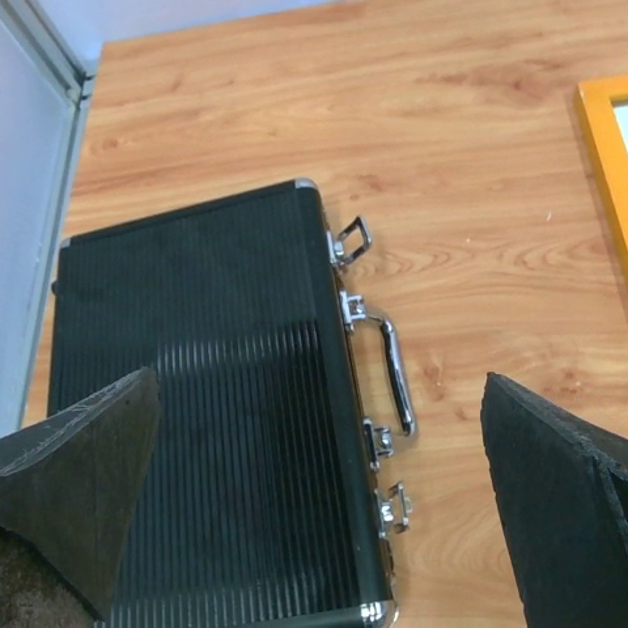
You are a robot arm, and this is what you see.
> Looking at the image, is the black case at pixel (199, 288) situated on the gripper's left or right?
I'm going with left.
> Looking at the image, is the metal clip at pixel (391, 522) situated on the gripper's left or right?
I'm going with right.
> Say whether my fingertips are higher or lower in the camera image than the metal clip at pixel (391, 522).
In the camera image, the fingertips appear higher than the metal clip at pixel (391, 522).
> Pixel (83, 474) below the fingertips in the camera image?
Yes.
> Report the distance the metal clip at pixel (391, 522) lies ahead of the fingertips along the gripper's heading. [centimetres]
Looks like 3.1 cm.
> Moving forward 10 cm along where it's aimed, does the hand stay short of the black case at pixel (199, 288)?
Yes.
